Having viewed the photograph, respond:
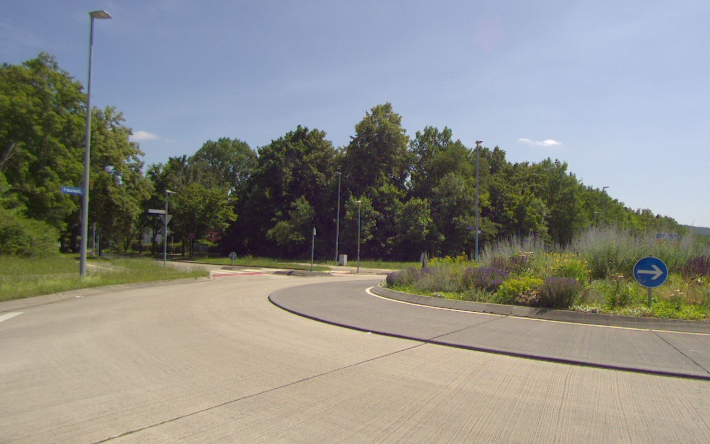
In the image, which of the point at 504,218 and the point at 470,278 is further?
the point at 504,218

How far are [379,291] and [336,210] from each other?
4273 centimetres

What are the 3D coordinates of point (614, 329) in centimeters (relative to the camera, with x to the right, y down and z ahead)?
(420, 167, 738)

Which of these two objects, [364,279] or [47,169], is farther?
[47,169]

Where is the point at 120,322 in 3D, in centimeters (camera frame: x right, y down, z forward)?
(-402, 167, 814)

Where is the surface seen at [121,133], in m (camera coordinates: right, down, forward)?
(-22.35, -8.15, 45.97)

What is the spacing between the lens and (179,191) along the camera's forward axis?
56.3m

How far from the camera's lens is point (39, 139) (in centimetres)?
3579

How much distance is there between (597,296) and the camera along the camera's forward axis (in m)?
9.59

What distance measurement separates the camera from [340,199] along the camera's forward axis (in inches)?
2125

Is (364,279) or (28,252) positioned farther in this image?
(28,252)

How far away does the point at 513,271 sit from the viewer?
35.9ft

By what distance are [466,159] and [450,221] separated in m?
15.7

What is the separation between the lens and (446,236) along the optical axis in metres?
51.7

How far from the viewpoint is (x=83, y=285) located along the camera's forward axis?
1387cm

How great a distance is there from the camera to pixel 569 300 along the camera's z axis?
901 centimetres

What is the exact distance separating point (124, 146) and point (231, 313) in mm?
43066

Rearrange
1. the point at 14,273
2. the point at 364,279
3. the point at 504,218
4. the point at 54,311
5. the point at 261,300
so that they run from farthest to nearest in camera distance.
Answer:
the point at 504,218 → the point at 364,279 → the point at 14,273 → the point at 261,300 → the point at 54,311

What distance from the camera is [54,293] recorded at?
11907 millimetres

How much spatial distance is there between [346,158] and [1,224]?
38389 millimetres

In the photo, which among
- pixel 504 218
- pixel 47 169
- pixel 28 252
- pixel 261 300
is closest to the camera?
pixel 261 300

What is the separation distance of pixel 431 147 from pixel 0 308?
53667 mm

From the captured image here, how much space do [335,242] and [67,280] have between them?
4048 cm
